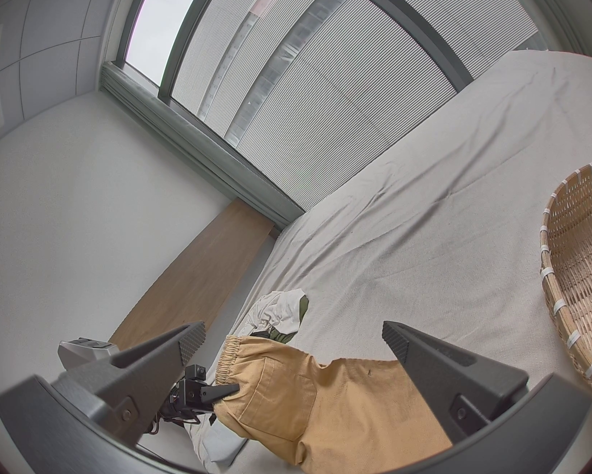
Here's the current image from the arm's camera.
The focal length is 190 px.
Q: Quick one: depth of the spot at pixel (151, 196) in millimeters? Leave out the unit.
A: 1095
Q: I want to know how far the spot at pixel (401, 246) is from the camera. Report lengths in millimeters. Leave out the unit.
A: 405
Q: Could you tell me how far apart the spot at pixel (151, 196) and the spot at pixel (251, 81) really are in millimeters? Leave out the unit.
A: 1042
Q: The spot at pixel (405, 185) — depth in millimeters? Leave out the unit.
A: 541
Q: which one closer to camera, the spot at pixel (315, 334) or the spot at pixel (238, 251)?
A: spot at pixel (315, 334)
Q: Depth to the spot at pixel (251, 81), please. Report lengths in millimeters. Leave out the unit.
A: 975
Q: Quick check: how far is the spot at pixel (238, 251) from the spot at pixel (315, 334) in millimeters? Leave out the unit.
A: 929
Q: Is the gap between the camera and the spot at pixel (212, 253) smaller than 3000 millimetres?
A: yes
